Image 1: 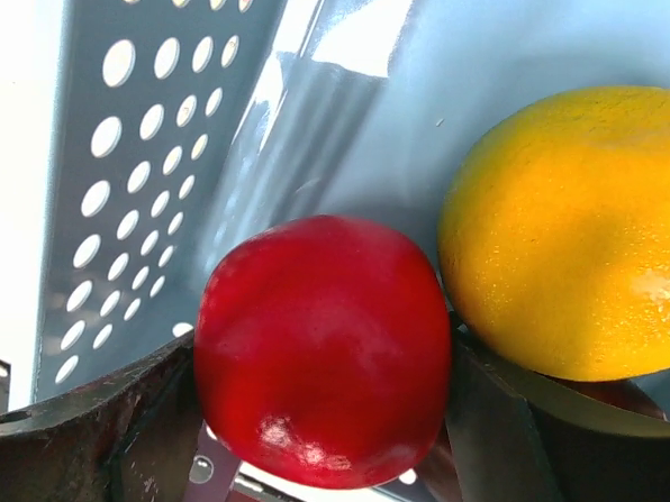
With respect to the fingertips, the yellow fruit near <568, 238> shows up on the right side of the frame.
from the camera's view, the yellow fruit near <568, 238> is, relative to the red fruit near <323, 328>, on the right.
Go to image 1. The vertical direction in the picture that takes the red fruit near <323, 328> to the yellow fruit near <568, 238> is up.
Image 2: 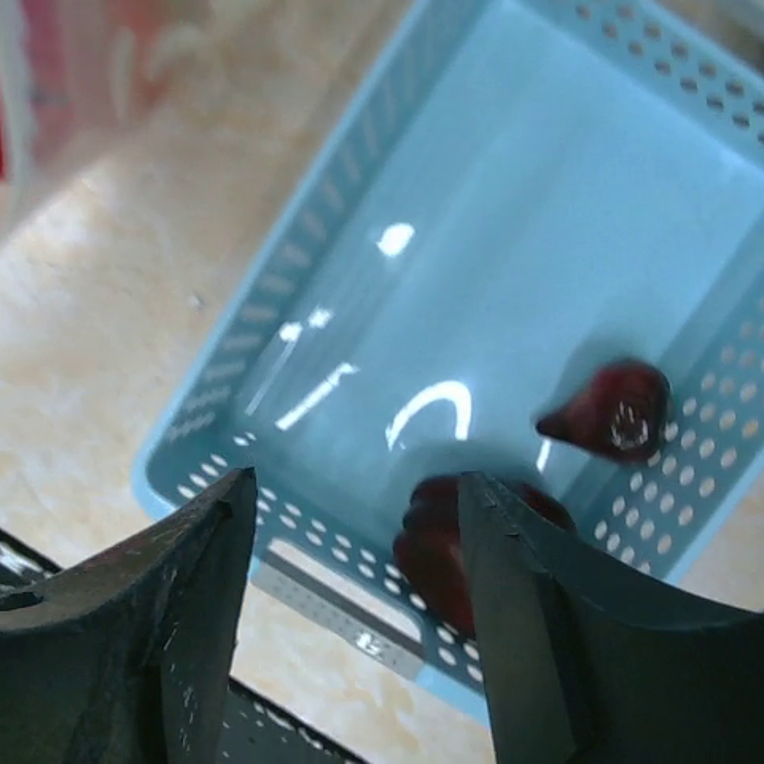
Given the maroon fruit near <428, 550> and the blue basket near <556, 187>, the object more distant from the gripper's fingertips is the blue basket.
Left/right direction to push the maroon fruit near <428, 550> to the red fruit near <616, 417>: right.
